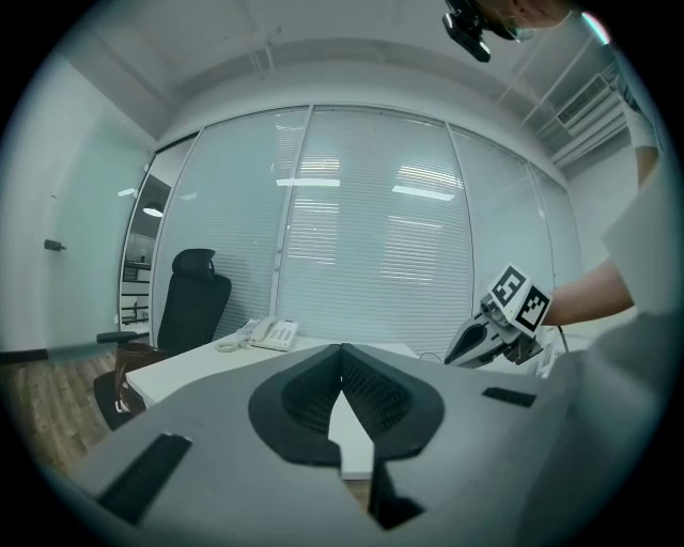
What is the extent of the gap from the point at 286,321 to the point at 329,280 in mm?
299

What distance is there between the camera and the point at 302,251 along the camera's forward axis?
833 millimetres

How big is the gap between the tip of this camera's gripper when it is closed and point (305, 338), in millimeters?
716

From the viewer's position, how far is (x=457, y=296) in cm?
79.9

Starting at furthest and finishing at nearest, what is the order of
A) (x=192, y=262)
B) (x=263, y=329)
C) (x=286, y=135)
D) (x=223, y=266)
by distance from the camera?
(x=286, y=135)
(x=223, y=266)
(x=192, y=262)
(x=263, y=329)

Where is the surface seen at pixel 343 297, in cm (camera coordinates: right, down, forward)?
(1.0, 13.4, 80.3)

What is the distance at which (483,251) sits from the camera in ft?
2.709

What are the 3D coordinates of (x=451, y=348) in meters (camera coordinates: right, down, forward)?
(0.199, 0.141, 0.242)

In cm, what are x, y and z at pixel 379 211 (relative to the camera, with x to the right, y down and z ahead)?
(21.3, -33.5, 85.6)

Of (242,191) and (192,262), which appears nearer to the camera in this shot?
(192,262)

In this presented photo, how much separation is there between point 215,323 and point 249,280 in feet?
0.952

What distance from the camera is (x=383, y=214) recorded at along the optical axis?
853 mm

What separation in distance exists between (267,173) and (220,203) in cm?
37.6

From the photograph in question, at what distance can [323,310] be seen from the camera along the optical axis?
0.797 metres

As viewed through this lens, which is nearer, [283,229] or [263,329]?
[263,329]

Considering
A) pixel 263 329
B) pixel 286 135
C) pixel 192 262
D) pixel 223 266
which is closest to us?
pixel 263 329

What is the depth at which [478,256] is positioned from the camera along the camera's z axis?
0.822m

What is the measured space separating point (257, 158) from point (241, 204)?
1.222 ft

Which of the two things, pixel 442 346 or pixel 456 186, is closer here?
pixel 442 346

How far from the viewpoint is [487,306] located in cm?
20.5

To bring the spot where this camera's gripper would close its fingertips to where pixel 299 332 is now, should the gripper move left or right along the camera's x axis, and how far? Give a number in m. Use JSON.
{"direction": "left", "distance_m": 0.222}

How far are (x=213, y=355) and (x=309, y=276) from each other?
542mm

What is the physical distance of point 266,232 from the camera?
85.3 cm

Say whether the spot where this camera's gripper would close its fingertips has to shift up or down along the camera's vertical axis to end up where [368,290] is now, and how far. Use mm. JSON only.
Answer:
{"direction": "down", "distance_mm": 44}

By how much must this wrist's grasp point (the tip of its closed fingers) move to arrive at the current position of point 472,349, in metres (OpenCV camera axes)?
(0.202, 0.074, 0.091)

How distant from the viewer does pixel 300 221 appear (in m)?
0.853

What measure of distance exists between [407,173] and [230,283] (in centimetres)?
118.9
